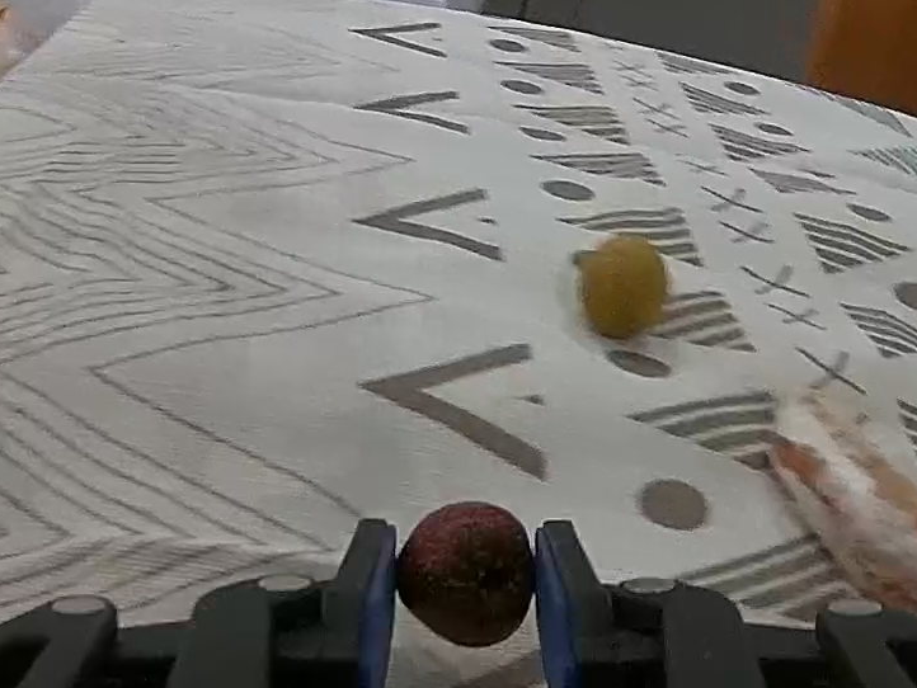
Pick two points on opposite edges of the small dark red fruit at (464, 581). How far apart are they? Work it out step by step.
Actual size ≈ 2.2 cm
Edge pixels: (464, 502), (464, 645)
Size in pixels = 645 - 502 = 143 px
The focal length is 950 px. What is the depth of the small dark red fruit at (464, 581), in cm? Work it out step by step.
Depth = focal length × actual size / size in pixels = 950 × 2.2 / 143 = 14.6 cm
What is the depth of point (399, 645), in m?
0.170
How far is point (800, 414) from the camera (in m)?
0.233
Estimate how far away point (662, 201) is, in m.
0.330
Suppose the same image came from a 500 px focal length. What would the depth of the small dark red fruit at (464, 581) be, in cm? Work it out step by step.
Depth = focal length × actual size / size in pixels = 500 × 2.2 / 143 = 7.7 cm
